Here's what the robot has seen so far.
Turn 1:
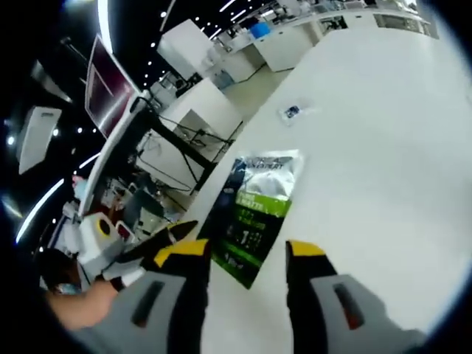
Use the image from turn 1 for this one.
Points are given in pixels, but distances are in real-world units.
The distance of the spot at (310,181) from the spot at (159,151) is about 1531 mm.
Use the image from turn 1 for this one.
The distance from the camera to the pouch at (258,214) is 163 mm.
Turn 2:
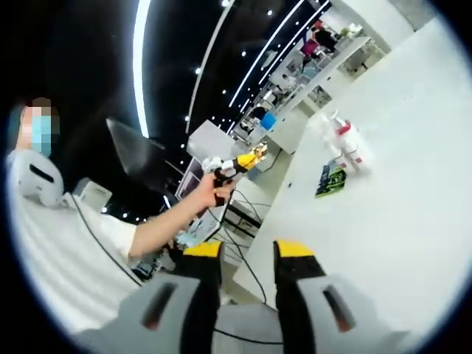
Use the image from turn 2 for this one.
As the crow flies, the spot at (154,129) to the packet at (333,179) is 3735 mm.
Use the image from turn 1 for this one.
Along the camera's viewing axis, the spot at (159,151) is 1340 mm out.
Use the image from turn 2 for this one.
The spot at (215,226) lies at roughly 569 mm from the camera.
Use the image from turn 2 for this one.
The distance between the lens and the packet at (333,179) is 420 mm.
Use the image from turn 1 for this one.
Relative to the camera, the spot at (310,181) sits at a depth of 148 mm.
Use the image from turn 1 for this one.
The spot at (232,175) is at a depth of 226 mm.
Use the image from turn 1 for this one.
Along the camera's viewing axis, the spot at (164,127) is 436 mm out.
